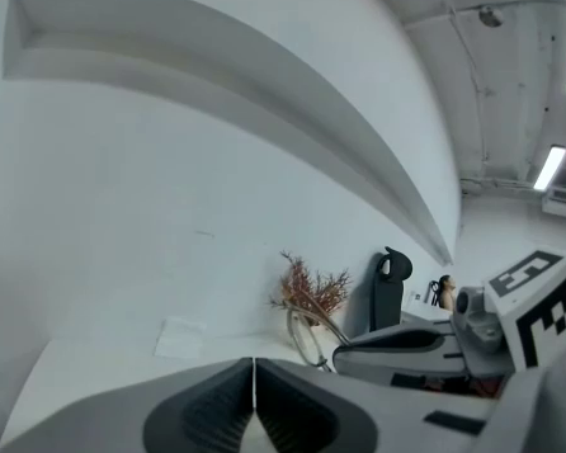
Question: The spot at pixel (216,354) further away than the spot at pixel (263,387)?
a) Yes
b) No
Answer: a

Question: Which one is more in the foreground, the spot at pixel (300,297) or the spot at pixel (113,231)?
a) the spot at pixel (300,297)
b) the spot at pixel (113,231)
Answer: b

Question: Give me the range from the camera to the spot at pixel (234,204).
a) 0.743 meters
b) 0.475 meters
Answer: b

